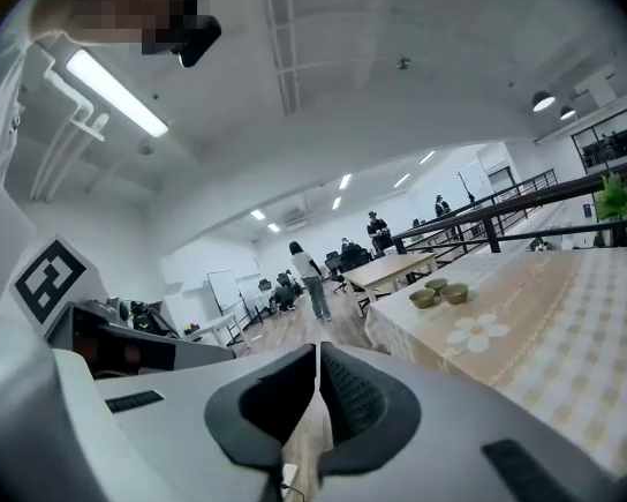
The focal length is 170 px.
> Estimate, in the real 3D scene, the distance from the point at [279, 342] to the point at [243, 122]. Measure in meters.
3.68 metres
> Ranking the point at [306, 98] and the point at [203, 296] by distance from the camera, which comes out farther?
the point at [203, 296]
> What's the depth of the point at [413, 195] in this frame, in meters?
4.98 metres
